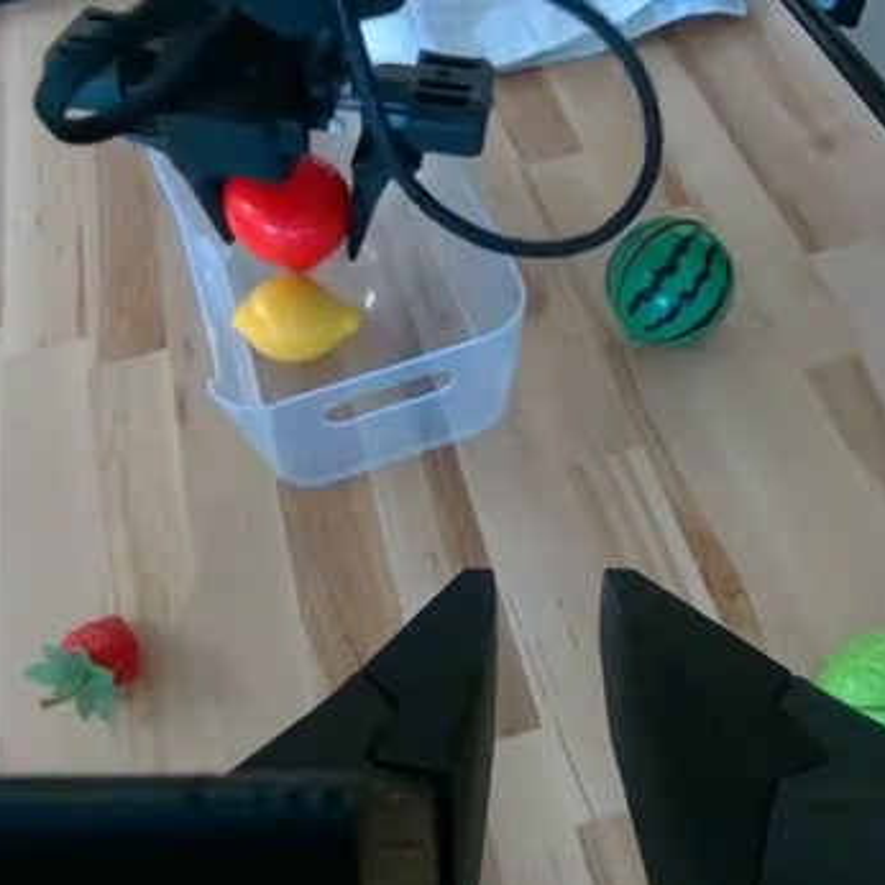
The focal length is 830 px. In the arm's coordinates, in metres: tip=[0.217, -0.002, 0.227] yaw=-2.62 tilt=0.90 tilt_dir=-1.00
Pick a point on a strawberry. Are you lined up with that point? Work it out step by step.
Strawberry: at (90, 666)
Where the gripper would land if lowered vertically: (555, 852)
Offset right in the image ≈ -0.183 m
Offset up in the image ≈ 0.065 m
Image right, in the arm's axes = (cos(yaw), sin(yaw)) = (cos(-2.62), sin(-2.62)) = (-0.867, -0.498)
Image up, in the arm's axes = (-sin(yaw), cos(yaw)) = (0.498, -0.867)
Move = offset right * image right + offset up * image up = -0.183 * (-0.867, -0.498) + 0.065 * (0.498, -0.867) = (0.191, 0.035) m
New position = tip + move = (0.217, -0.002) + (0.191, 0.035) = (0.408, 0.033) m
Distance to move = sqrt(0.191^2 + 0.035^2) = 0.194 m
Lined up (within 0.02 m)? 0.194 >= 0.02, so no
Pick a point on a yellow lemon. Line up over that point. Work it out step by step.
Yellow lemon: at (295, 321)
Where the gripper would land if lowered vertically: (555, 852)
Offset right in the image ≈ -0.118 m
Offset up in the image ≈ 0.233 m
Image right, in the arm's axes = (cos(yaw), sin(yaw)) = (cos(-2.62), sin(-2.62)) = (-0.867, -0.498)
Image up, in the arm's axes = (-sin(yaw), cos(yaw)) = (0.498, -0.867)
Move = offset right * image right + offset up * image up = -0.118 * (-0.867, -0.498) + 0.233 * (0.498, -0.867) = (0.218, -0.143) m
New position = tip + move = (0.217, -0.002) + (0.218, -0.143) = (0.435, -0.145) m
Distance to move = sqrt(0.218^2 + (-0.143)^2) = 0.261 m
Already lined up (within 0.02 m)? 0.261 >= 0.02, so no
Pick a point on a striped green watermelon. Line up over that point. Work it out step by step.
Striped green watermelon: at (671, 277)
Where the gripper would land if lowered vertically: (555, 852)
Offset right in the image ≈ 0.065 m
Offset up in the image ≈ 0.244 m
Image right, in the arm's axes = (cos(yaw), sin(yaw)) = (cos(-2.62), sin(-2.62)) = (-0.867, -0.498)
Image up, in the arm's axes = (-sin(yaw), cos(yaw)) = (0.498, -0.867)
Move = offset right * image right + offset up * image up = 0.065 * (-0.867, -0.498) + 0.244 * (0.498, -0.867) = (0.065, -0.244) m
New position = tip + move = (0.217, -0.002) + (0.065, -0.244) = (0.282, -0.246) m
Distance to move = sqrt(0.065^2 + (-0.244)^2) = 0.253 m
Already lined up (within 0.02 m)? 0.253 >= 0.02, so no
